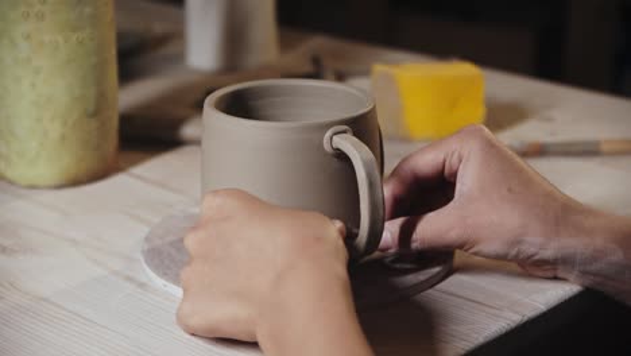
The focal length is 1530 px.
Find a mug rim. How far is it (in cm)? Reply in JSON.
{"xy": [286, 81], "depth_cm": 87.2}
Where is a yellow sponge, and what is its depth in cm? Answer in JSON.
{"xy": [428, 99], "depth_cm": 104.8}
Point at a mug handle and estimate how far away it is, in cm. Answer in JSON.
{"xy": [364, 188], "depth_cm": 79.4}
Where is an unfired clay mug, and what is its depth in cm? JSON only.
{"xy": [299, 150], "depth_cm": 80.8}
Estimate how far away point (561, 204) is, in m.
0.858
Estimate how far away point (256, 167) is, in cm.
81.7
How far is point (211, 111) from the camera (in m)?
0.833
